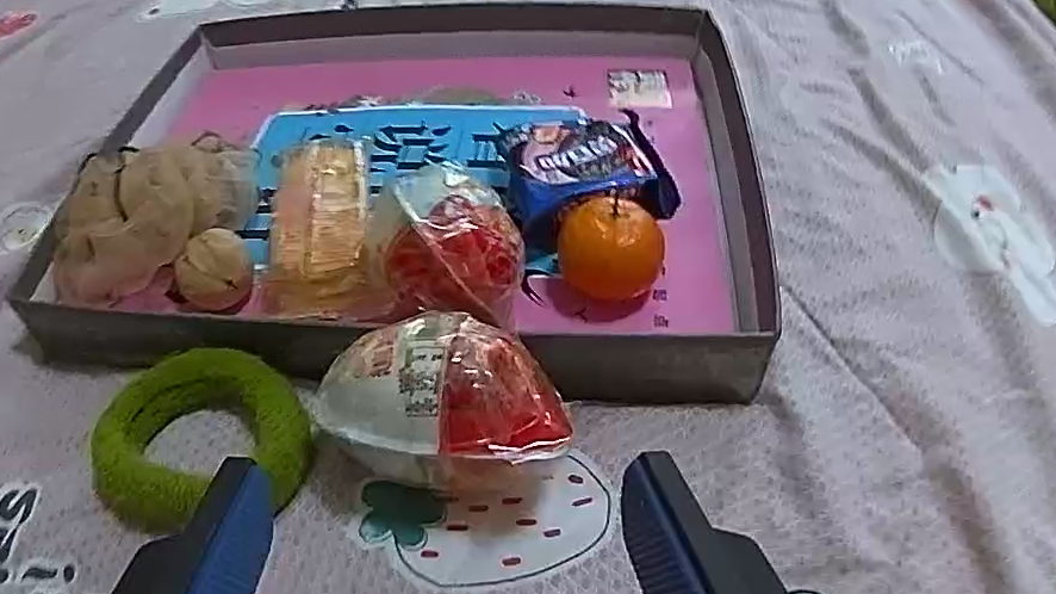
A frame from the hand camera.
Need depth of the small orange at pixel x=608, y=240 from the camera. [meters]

0.252 m

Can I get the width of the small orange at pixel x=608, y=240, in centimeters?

3.8 cm

